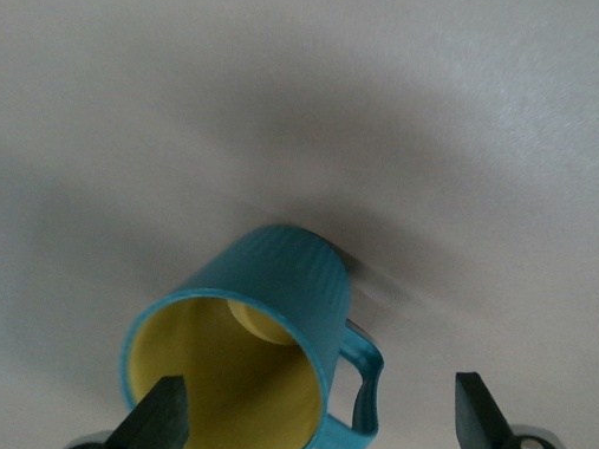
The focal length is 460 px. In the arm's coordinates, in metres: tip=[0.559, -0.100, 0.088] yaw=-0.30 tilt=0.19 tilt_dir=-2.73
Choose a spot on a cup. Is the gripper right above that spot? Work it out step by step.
Cup: pixel (255, 331)
Going straight down, the gripper lands at: (327, 364)
Gap right in the image ~ -0.058 m
Gap up in the image ~ -0.030 m, after correcting for the viewing angle (in raw pixels, the point is above the landing spot)
Image right, in the arm's axes = (cos(yaw), sin(yaw)) = (cos(-0.30), sin(-0.30)) = (0.955, -0.296)
Image up, in the arm's axes = (-sin(yaw), cos(yaw)) = (0.296, 0.955)
Move = gap right * image right + gap up * image up = -0.058 * (0.955, -0.296) + (-0.030) * (0.296, 0.955) = (-0.064, -0.011) m
Goal = tip + move = (0.559, -0.100) + (-0.064, -0.011) = (0.495, -0.111) m
Distance to move = sqrt((-0.064)**2 + (-0.011)**2) = 0.065 m
Lined up (within 0.02 m)? 0.065 >= 0.02, so no
